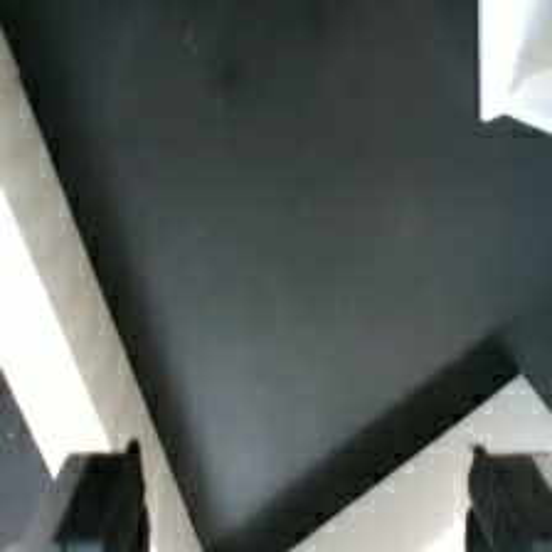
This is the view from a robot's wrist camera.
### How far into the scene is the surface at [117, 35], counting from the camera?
13.4 centimetres

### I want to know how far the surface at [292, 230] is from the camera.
15.4 centimetres

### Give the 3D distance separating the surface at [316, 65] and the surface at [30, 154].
10.0 centimetres

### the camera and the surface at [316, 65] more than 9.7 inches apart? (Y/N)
N

